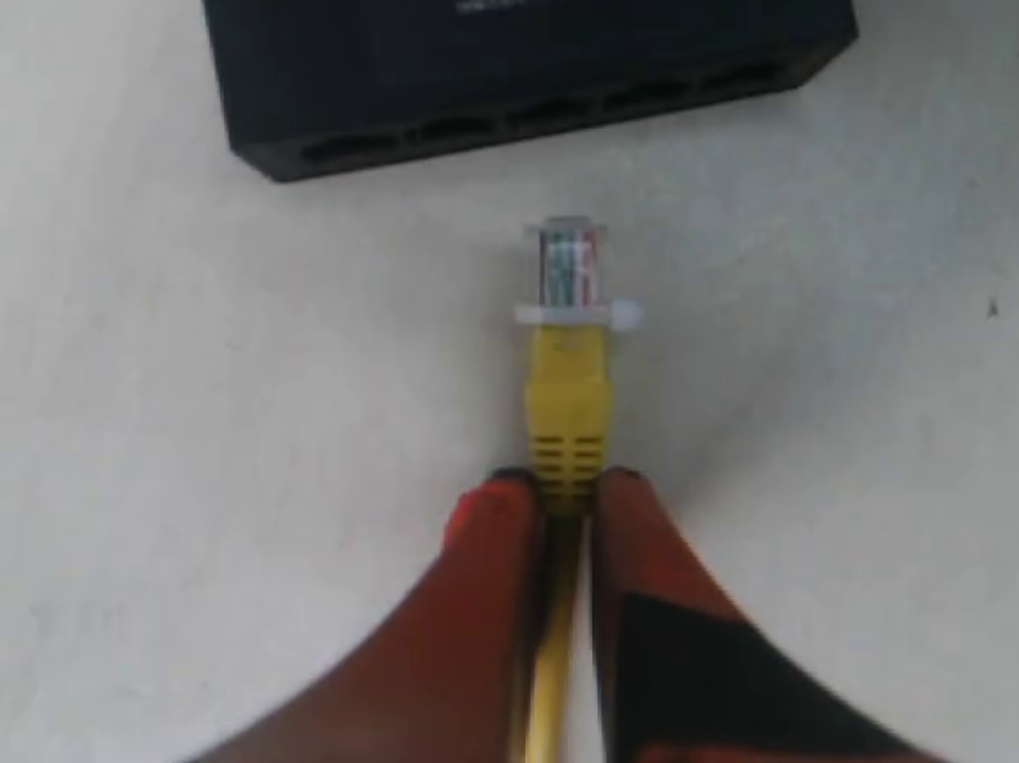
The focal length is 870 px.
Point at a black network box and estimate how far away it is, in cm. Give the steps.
Location: (378, 39)
Opposite edges: (214, 49), (843, 49)
Apparent size = 843 - 214 = 629 px
Physical size ≈ 7.9 cm
Distance = focal length × physical size / apparent size = 870 × 7.9 / 629 = 10.9 cm
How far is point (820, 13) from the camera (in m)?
0.11
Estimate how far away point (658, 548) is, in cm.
9.4
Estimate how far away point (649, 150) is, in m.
0.13
